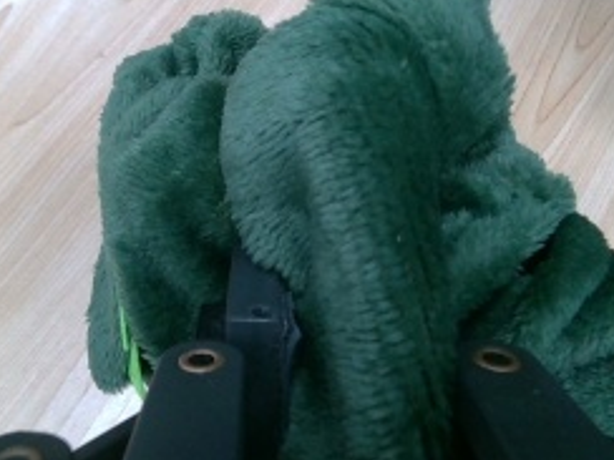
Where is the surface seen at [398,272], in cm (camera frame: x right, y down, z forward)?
(1.2, 0.6, 7.6)

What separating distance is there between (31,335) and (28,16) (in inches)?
6.80

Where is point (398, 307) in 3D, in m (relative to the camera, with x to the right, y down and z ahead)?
(0.012, 0.011, 0.075)

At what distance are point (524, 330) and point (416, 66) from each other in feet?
0.156

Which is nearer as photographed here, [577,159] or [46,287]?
[46,287]

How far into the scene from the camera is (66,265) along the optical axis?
24.6cm

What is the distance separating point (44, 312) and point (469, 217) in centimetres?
20.8

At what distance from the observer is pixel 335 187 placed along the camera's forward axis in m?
0.078

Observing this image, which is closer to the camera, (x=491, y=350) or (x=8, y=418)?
(x=491, y=350)

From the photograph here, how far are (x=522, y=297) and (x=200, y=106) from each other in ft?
0.214

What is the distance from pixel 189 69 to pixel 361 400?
81 mm

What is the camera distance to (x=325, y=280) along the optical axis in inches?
3.11

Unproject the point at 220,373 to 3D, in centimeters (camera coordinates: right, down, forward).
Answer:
(-1.1, 1.9, 6.9)

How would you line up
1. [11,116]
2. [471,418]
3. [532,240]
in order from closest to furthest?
[471,418]
[532,240]
[11,116]

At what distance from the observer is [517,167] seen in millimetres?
107

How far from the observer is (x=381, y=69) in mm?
85

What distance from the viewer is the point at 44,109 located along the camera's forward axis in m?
0.269

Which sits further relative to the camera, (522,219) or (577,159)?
(577,159)

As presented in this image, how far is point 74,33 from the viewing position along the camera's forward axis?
282mm

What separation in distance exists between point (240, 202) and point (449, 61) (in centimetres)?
4.2

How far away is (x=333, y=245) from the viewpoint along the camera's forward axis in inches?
3.06

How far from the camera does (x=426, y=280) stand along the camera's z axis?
7.9cm

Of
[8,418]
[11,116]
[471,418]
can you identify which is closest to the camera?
[471,418]
